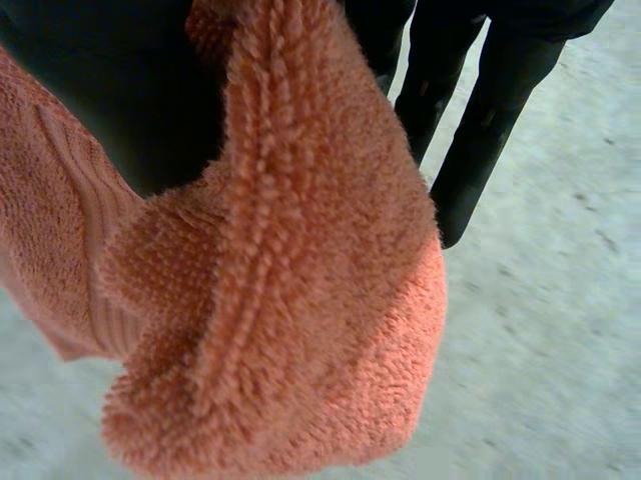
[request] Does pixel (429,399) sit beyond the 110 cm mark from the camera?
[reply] no
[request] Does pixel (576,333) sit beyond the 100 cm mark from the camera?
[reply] no
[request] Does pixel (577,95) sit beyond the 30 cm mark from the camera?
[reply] yes
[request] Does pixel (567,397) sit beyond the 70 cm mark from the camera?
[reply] no
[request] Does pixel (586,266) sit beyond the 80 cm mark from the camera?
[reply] no
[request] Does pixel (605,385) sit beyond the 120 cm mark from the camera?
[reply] no
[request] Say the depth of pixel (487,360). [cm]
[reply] 50.6 cm
